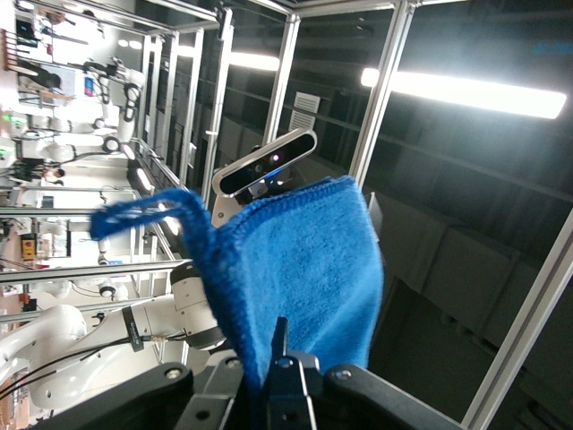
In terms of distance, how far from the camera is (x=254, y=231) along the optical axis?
0.439 feet

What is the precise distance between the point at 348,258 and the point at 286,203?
47 mm

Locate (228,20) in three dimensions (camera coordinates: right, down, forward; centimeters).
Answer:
(-22.7, -74.5, 129.3)

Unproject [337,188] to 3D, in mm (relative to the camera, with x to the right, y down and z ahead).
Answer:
(24, -15, 172)

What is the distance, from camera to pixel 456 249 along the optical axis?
2.251m

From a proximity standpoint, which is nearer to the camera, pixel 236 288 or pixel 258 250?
pixel 236 288

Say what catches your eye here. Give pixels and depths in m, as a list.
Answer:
- towel (305, 270): 0.159 m
- thin corner tag (142, 213): 0.101 m

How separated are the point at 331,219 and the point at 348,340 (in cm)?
6.4

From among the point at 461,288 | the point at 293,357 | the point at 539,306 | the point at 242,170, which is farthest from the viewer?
the point at 461,288

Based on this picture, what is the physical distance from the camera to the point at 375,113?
101.4 centimetres

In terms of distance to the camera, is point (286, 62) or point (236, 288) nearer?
point (236, 288)

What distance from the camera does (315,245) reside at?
16.3 centimetres

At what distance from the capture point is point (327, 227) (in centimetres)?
16.7

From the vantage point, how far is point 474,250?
2.150 m

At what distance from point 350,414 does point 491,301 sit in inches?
92.68

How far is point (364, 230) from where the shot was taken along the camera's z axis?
0.182 m

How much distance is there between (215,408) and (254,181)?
0.280 meters

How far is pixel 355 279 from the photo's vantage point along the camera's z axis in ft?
0.581
